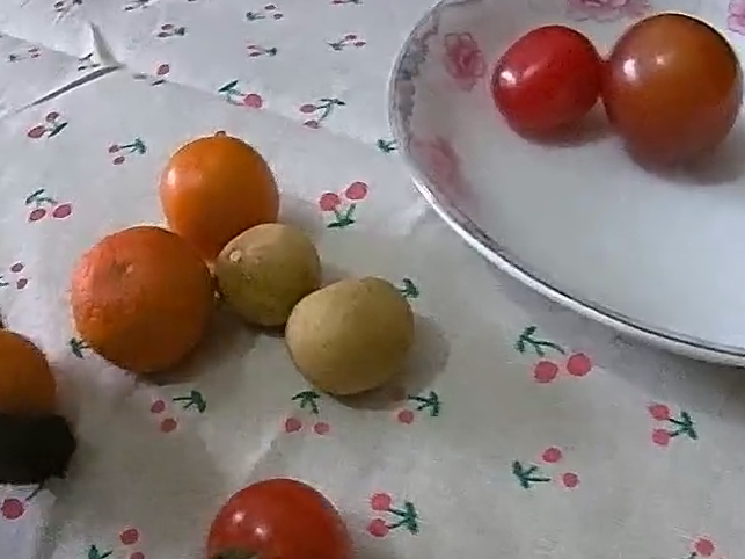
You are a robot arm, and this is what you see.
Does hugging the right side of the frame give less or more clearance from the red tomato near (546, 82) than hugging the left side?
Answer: Less
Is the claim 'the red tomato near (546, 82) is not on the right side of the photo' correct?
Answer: No
